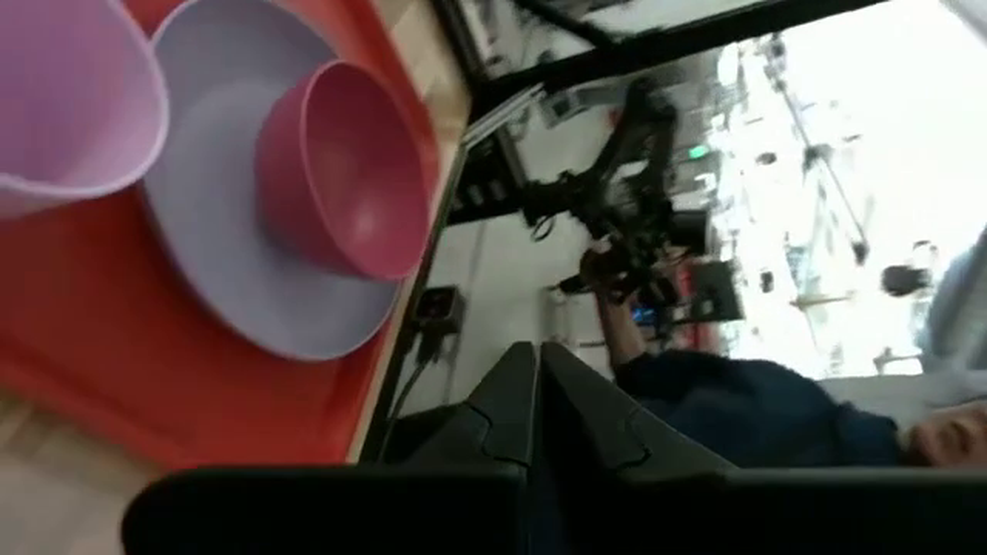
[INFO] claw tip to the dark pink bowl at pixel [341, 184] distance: 33.6 centimeters
